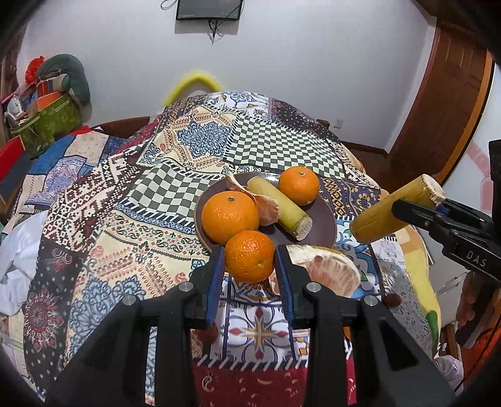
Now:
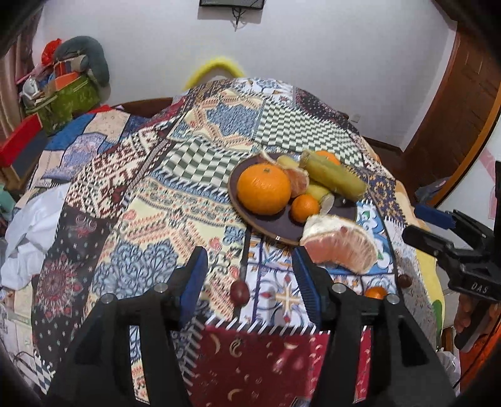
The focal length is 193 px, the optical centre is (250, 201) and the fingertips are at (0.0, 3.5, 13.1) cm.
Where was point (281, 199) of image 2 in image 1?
[247, 229]
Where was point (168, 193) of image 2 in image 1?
[134, 226]
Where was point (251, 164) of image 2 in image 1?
[217, 192]
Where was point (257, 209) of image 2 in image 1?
[222, 241]
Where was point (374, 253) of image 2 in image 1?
[356, 278]
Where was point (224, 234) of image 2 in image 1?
[191, 268]
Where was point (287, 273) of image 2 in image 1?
[259, 307]
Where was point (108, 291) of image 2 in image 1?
[83, 327]
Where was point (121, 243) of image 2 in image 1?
[91, 280]
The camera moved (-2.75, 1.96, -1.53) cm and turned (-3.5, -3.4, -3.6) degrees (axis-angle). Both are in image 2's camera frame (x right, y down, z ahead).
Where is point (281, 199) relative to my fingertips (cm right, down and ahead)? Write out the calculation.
Same point in image 1: (247, 229)
Lens distortion: small
Without the rotation = (247, 229) rotated by (3.5, 3.4, 3.6) degrees = (257, 217)
Shift in x = 257 - 281 = -24 px
Pixels from centre = 257 - 250 = 7 px
Depth = (focal length * move right - pixels from centre * move ahead) / shift = (193 * (-2.75) - 7 * (-1.53)) / (-24) = (-530.75 - (-10.71)) / (-24) = -520.04 / (-24) = 21.7 cm
Right of the camera = (x - centre x) * depth / focal length = (281 - 250) * 21.7 / 193 = 3.5 cm
Down from the camera = (y - centre y) * depth / focal length = (199 - 201) * 21.7 / 193 = -0.2 cm
From the fingertips = (right, down, depth) - fingertips = (3.5, -0.2, 21.7) - (0.0, 3.5, 13.1) = (3.5, -3.7, 8.6) cm
Would the fingertips close on that exact spot? no
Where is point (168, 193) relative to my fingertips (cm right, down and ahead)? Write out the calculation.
Same point in image 1: (134, 226)
Lens distortion: too large to triangulate
Depth by eye ≈ 23.4 cm
Right of the camera ≈ -10.7 cm
Down from the camera ≈ -1.1 cm
From the fingertips = (right, down, depth) - fingertips = (-10.7, -1.1, 23.4) - (0.0, 3.5, 13.1) = (-10.7, -4.6, 10.3) cm
Would the fingertips close on that exact spot? no
